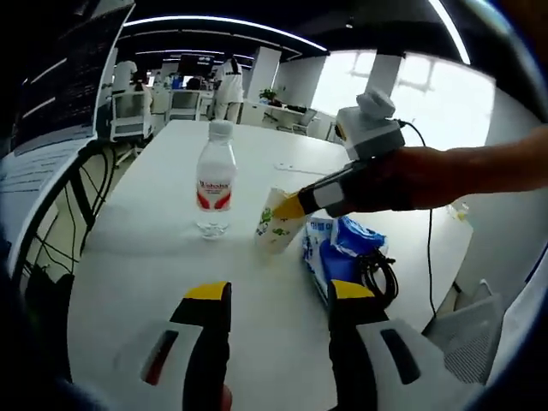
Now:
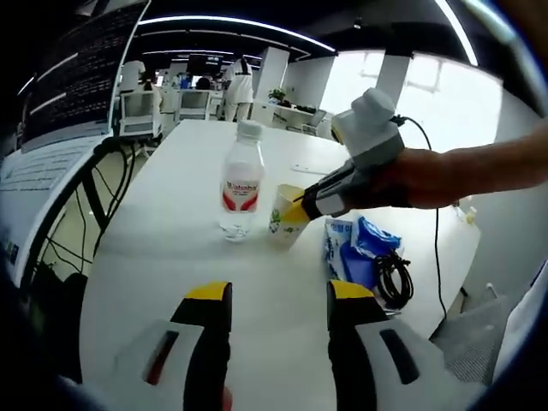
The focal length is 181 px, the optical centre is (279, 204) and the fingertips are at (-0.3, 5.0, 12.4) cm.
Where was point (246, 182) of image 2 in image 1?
[217, 181]
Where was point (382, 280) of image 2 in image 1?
[364, 279]
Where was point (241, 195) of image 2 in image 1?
[213, 194]
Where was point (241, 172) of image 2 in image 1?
[212, 171]
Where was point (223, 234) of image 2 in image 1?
[200, 232]
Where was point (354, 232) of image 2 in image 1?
[333, 230]
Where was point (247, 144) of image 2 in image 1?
[219, 143]
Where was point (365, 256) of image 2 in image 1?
[345, 255]
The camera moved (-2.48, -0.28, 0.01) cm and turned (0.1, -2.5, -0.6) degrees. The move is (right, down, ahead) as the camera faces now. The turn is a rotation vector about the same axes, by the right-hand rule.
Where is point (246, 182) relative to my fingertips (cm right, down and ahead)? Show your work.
Match in image 1: (217, 181)
Lens distortion: too large to triangulate
Depth by eye ≈ 21.4 cm
Right of the camera = (x − centre x) × depth / focal length = (246 − 279) × 21.4 / 181 = -3.9 cm
Down from the camera = (y − centre y) × depth / focal length = (182 − 204) × 21.4 / 181 = -2.6 cm
Offset = (right, down, depth) − fingertips = (-3.9, -2.6, 21.4) − (-0.3, 5.0, 12.4) = (-3.6, -7.6, 9.0) cm
Would the fingertips close on that exact spot? no
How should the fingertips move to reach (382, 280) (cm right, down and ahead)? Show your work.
Match in image 1: (364, 279)
Lens distortion: too large to triangulate
Depth by eye ≈ 26.0 cm
Right of the camera ≈ 18.1 cm
Down from the camera ≈ 13.3 cm
Offset = (right, down, depth) − fingertips = (18.1, 13.3, 26.0) − (-0.3, 5.0, 12.4) = (18.4, 8.3, 13.6) cm
Would the fingertips close on that exact spot? no
